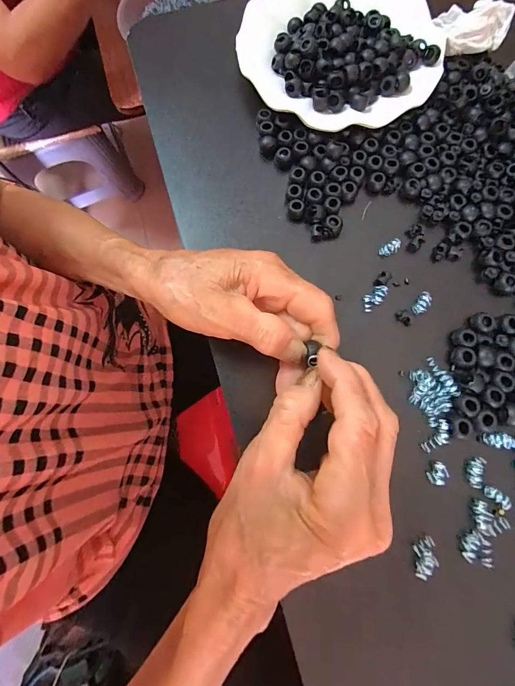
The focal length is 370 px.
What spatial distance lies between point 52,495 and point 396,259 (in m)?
0.33

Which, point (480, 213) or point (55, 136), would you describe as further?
point (55, 136)

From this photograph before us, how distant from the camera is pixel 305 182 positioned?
278mm

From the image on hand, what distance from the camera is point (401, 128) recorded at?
27.5 centimetres

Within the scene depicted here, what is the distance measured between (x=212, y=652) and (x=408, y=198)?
30.7 cm

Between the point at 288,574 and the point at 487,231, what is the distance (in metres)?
0.26

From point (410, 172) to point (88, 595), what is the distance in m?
0.48

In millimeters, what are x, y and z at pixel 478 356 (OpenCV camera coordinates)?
(153, 4, 254)

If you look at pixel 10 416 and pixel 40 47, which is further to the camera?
pixel 40 47

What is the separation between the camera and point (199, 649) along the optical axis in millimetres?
201

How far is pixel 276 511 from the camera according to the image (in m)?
0.18

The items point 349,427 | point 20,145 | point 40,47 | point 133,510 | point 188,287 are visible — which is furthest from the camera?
point 20,145

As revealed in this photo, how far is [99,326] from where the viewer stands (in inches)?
12.41

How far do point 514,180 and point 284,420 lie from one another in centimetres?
26.3

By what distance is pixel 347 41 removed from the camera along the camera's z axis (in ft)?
0.90

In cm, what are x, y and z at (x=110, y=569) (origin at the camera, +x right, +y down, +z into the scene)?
(-13.8, 20.4, 40.6)

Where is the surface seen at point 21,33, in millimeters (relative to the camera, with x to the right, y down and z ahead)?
(-347, -457, 466)

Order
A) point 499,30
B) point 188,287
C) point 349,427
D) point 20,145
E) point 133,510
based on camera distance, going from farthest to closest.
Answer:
point 20,145
point 133,510
point 499,30
point 188,287
point 349,427

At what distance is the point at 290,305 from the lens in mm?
218

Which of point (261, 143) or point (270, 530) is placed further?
point (261, 143)

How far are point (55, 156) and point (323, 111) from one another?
2.791 ft

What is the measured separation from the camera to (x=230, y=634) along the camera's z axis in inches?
7.86

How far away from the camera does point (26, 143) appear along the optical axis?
784 mm
